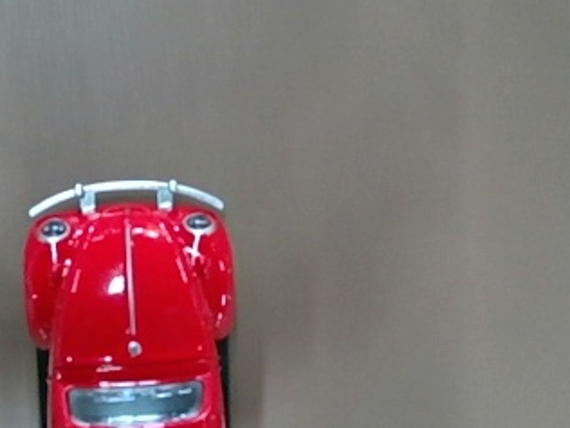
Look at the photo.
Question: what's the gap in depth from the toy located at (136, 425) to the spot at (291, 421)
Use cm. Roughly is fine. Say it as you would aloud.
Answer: five centimetres

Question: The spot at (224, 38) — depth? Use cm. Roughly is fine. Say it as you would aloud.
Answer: sixteen centimetres

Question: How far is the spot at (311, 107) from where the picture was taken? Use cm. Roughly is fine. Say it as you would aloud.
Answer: seventeen centimetres

